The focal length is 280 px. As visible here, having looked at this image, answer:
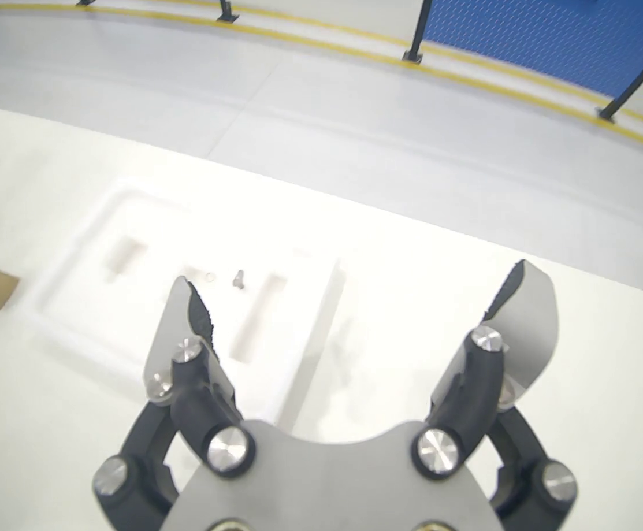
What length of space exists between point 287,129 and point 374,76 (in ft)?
2.422

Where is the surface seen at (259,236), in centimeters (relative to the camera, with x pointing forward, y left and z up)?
(33.8, 7.4, 3.5)

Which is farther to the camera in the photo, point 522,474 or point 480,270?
point 480,270

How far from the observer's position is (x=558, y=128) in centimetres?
157.1

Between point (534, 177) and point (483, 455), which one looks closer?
point (483, 455)

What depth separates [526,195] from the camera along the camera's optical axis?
1.354m

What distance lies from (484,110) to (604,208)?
0.885 meters

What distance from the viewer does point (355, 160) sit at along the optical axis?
1.431 meters

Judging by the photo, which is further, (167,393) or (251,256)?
(251,256)

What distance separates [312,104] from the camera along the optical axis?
5.256 feet

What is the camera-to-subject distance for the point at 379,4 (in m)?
1.662

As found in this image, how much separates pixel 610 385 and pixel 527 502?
0.382 metres

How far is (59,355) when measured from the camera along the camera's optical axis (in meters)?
0.312

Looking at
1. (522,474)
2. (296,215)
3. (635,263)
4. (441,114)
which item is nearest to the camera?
(522,474)

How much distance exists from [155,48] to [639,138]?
3348 millimetres

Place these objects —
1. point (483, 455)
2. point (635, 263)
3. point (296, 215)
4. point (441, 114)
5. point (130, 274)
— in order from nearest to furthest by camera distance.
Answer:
1. point (483, 455)
2. point (130, 274)
3. point (296, 215)
4. point (635, 263)
5. point (441, 114)

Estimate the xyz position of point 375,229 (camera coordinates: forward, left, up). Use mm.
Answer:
(376, -75, 50)

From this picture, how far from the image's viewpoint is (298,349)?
0.283m

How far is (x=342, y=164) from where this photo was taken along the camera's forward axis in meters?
1.417

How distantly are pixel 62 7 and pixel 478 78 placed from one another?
11.602 ft

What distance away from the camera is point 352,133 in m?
1.513

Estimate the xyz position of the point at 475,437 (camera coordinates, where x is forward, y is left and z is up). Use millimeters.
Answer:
(62, -36, -41)

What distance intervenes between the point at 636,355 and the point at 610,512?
0.187 meters
